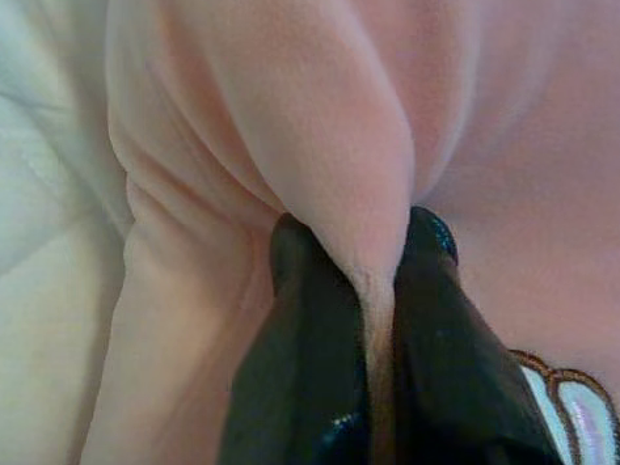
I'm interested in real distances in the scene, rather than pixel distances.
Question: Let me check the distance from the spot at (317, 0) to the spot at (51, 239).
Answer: The distance separating the spot at (317, 0) and the spot at (51, 239) is roughly 10.5cm.

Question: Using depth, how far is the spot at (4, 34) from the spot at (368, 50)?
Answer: The distance separating the spot at (4, 34) and the spot at (368, 50) is roughly 13.9cm.

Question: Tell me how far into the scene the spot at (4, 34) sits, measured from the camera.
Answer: From where the picture was taken, the spot at (4, 34) is about 16.1cm away.

